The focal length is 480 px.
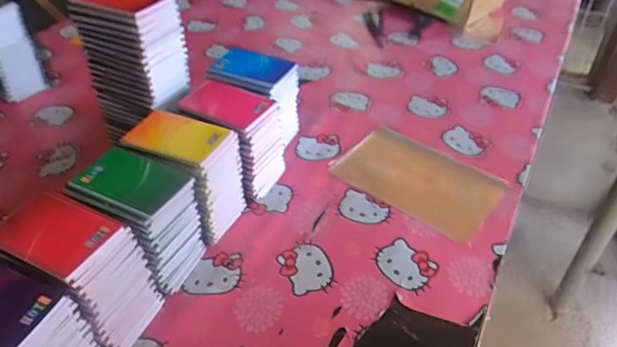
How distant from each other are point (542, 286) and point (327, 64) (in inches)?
48.66

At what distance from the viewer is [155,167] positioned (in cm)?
61.6

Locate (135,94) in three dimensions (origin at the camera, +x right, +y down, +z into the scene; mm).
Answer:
(-272, -124, 760)

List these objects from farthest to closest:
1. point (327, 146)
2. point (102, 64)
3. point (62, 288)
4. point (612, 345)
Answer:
point (612, 345) > point (327, 146) > point (102, 64) > point (62, 288)

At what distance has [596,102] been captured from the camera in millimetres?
1951

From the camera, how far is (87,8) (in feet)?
2.256

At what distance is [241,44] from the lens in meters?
1.230

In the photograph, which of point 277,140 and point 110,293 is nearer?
point 110,293

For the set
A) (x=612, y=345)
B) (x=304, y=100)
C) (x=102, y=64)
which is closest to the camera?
(x=102, y=64)

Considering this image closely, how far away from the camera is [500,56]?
4.029 feet

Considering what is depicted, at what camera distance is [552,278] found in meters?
1.802

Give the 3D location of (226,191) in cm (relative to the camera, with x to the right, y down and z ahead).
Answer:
(-12.4, 2.7, 73.3)

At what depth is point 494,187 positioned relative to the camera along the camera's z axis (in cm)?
83.5

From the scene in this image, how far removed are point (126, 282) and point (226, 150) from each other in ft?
0.742

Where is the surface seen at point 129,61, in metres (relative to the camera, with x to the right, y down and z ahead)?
(-0.265, -0.166, 0.716)

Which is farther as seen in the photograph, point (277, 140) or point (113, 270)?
point (277, 140)

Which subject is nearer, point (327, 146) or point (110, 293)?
point (110, 293)

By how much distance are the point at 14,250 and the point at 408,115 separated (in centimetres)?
74.6

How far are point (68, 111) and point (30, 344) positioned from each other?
0.678m

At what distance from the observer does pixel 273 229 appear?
746mm

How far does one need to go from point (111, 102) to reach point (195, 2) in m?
0.747

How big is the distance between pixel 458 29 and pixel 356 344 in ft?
3.377

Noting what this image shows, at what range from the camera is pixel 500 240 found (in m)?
0.721
